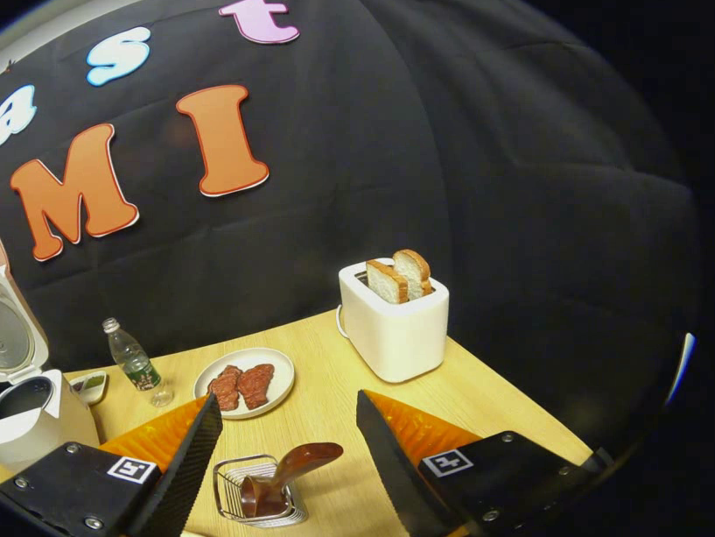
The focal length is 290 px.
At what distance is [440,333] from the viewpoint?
15.58 inches

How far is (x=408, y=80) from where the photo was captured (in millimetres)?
627

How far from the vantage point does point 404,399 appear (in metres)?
0.375

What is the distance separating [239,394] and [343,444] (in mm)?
217

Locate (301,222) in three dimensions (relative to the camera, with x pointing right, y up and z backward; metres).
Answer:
(-0.126, 0.122, -0.630)

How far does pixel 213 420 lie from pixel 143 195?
0.583m

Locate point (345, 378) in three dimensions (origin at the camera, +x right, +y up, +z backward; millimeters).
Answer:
(-12, -207, -442)

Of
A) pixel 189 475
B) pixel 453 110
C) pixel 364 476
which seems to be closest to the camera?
pixel 189 475

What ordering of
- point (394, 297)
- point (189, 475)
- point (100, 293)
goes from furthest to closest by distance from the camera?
point (100, 293), point (394, 297), point (189, 475)

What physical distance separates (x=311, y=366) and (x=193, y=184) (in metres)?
0.491

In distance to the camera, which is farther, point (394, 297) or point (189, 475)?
point (394, 297)

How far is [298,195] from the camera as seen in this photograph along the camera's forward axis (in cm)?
61.1

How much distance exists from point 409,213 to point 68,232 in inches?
34.25

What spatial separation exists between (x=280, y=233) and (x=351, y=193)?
20.4cm

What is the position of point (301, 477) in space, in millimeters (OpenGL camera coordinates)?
(-45, -293, -252)

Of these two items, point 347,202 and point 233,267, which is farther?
point 347,202

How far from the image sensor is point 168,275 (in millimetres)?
534

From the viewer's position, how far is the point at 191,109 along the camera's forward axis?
1.449 feet

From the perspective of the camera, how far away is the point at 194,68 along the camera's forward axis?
0.408 meters

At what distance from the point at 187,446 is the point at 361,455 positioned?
0.970ft

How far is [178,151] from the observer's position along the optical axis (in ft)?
1.518

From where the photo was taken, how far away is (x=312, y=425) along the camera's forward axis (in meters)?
0.345

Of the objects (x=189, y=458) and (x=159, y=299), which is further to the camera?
(x=159, y=299)
